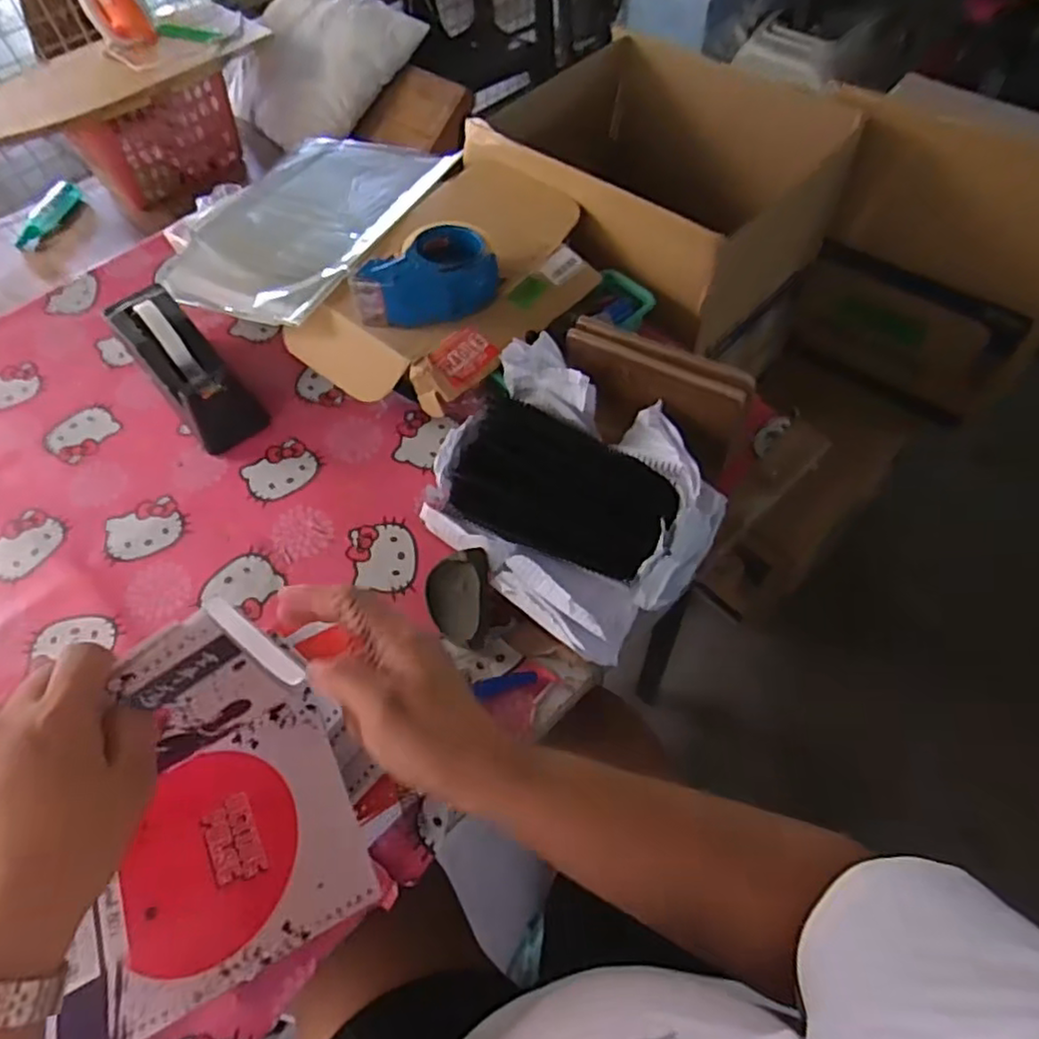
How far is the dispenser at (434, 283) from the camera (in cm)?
78.6
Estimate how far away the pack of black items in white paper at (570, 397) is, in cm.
66.7
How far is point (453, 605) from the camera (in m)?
0.642
